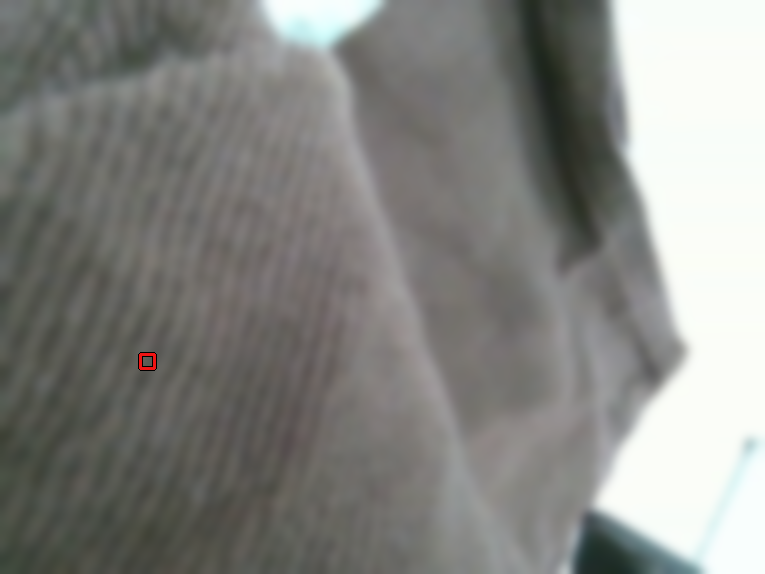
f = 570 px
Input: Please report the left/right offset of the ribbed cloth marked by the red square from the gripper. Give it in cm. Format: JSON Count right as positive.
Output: {"right_cm": -2.0}
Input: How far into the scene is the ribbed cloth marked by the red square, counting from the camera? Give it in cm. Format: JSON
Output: {"result_cm": 6.2}
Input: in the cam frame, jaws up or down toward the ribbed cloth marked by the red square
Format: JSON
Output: {"result": "up"}
